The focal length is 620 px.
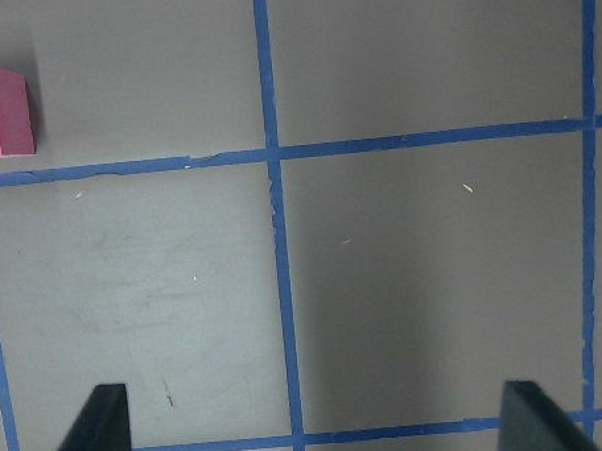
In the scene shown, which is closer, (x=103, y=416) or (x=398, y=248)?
(x=103, y=416)

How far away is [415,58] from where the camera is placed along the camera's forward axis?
467mm

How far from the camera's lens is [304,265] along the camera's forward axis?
48.8 centimetres

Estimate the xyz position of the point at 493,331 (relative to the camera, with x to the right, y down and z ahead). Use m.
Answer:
(0.154, 0.085, 0.501)

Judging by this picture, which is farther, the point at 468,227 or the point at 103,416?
the point at 468,227

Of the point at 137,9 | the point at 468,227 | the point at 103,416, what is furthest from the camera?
the point at 468,227

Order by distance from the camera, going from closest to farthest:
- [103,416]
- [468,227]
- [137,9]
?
[103,416] < [137,9] < [468,227]

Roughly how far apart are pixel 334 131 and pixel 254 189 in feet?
0.248

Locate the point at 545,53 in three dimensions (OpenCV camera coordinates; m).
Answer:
(0.181, -0.127, 0.470)

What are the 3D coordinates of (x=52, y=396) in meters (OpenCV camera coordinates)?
(-0.206, 0.141, 0.497)

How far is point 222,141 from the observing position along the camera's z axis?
0.471 metres

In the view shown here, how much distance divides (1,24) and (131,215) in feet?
0.558

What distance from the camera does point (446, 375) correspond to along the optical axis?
1.658ft

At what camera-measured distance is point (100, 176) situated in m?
0.472

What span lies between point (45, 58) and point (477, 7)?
322mm

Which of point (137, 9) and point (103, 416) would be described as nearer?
point (103, 416)

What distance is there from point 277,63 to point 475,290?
23.4cm

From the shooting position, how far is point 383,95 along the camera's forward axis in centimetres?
47.1

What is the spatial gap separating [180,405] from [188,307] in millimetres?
84

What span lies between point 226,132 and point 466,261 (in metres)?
0.212

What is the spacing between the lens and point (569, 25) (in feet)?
1.535

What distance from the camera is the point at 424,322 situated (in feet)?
1.633

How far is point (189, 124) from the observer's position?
1.537 ft
